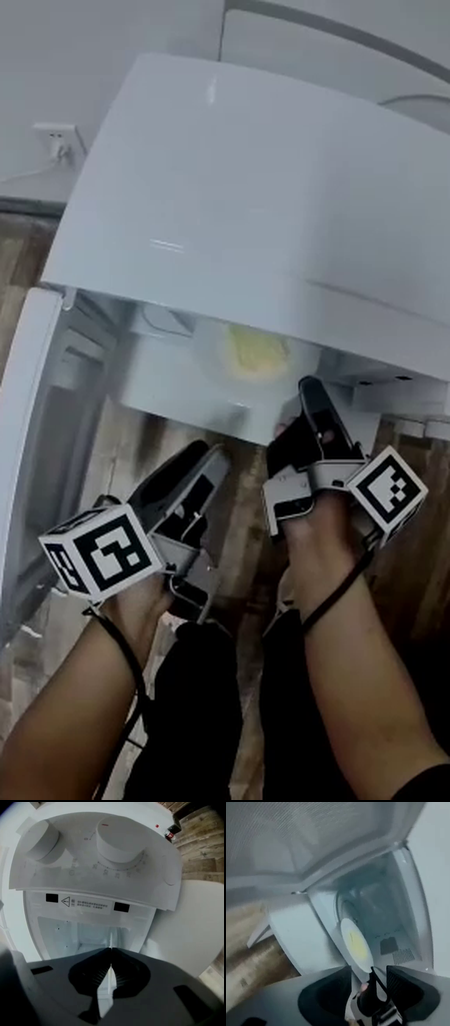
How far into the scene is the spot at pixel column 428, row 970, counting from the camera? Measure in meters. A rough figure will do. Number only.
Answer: 0.14
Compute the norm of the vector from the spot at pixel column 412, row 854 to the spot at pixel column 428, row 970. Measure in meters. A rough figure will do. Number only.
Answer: 0.30
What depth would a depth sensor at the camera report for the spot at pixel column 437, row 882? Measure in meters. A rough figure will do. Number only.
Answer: 0.29
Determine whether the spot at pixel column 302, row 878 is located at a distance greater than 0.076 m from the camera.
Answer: yep
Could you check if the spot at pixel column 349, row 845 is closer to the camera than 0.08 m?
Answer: nope
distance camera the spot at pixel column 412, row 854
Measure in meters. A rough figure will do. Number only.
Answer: 0.11
